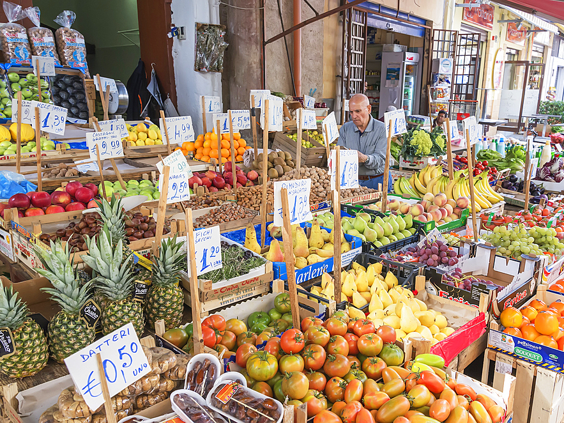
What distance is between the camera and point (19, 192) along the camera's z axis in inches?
132

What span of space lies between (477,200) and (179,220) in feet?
9.59

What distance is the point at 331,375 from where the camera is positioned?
72.1 inches

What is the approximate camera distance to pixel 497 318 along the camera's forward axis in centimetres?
256

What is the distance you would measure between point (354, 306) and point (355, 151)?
38.0 inches

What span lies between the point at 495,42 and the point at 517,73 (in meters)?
4.45

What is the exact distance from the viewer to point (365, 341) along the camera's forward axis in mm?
1943

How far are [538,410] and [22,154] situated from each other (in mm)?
5010

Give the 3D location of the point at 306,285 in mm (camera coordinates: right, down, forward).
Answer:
(157, 466, 2737)

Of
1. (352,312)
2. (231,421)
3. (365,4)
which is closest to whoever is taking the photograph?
(231,421)

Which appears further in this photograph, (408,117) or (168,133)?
(408,117)

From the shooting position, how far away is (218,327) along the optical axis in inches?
82.8

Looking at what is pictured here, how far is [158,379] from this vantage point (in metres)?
1.65

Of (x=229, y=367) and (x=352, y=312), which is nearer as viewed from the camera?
(x=229, y=367)

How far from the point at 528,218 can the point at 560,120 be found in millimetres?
12134

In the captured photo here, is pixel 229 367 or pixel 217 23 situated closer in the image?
pixel 229 367

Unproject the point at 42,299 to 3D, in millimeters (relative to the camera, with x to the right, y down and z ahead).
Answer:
(-1246, 461, 2312)

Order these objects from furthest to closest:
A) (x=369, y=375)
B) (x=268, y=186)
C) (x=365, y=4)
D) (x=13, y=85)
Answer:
(x=365, y=4)
(x=13, y=85)
(x=268, y=186)
(x=369, y=375)

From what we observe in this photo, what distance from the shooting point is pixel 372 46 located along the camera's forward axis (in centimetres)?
1242

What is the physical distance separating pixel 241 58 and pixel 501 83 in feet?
39.1

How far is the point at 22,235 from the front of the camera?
283 cm

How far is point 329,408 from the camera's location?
178 cm

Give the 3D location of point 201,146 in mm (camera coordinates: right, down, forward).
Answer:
(-1015, -827, 5559)
